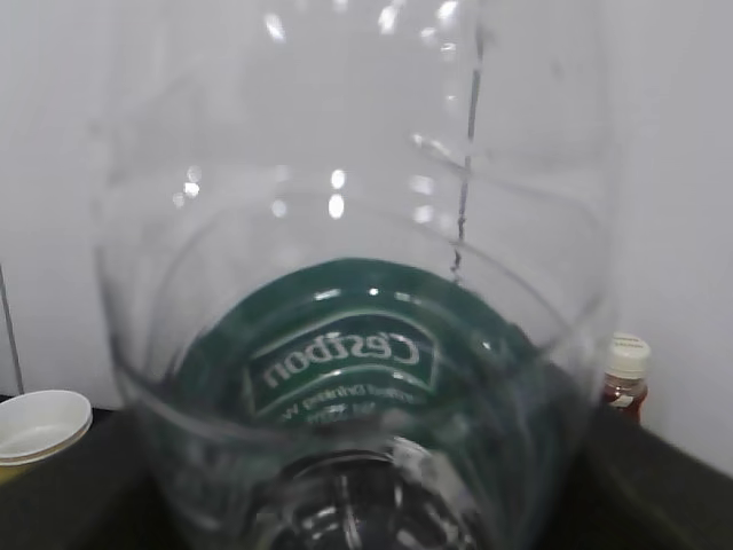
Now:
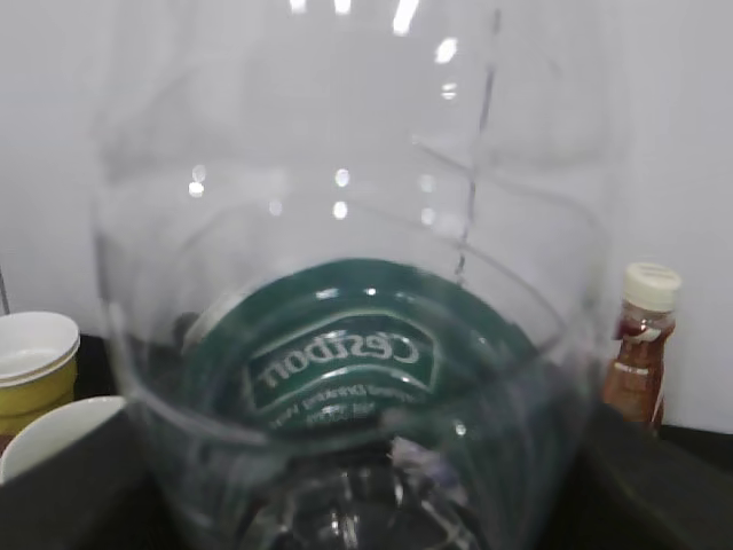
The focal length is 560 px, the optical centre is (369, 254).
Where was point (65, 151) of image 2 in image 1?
[80, 234]
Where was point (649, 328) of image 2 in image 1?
[623, 394]
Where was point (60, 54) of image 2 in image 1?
[77, 148]
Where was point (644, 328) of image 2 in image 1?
[618, 394]
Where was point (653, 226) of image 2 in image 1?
[625, 295]
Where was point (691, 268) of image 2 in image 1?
[664, 334]
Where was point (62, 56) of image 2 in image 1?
[79, 150]
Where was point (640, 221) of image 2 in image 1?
[614, 291]
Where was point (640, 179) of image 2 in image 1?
[610, 252]
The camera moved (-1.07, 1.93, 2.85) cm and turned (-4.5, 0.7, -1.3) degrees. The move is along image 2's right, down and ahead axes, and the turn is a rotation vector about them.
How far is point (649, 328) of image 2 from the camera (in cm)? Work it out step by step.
Same point in image 1: (623, 394)
Lens distortion: small
Corrected for the turn = (623, 394) rotated by (4.5, -0.7, 1.3) degrees = (608, 353)
Parallax in x = 608 − 649 = -41 px
Pixels from centre = 608 − 369 = 239 px
Depth = (focal length × move right − pixels from centre × move ahead) ÷ parallax = (560 × (-1.07) − 239 × 2.85) ÷ (-41) = (-599.2 − 681.15) ÷ (-41) = -1280.35 ÷ (-41) = 31.2 cm
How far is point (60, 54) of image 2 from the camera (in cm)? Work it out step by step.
Same point in image 1: (77, 148)
Lens distortion: small
Corrected for the turn = (77, 148) rotated by (4.5, -0.7, 1.3) degrees = (66, 94)
Parallax in y = 94 − 54 = 40 px
Pixels from centre = 94 − 254 = -160 px
Depth = (focal length × move down − pixels from centre × move ahead) ÷ parallax = (560 × 1.93 − (-160) × 2.85) ÷ 40 = (1080.8 − (-456)) ÷ 40 = 1536.8 ÷ 40 = 38.4 cm
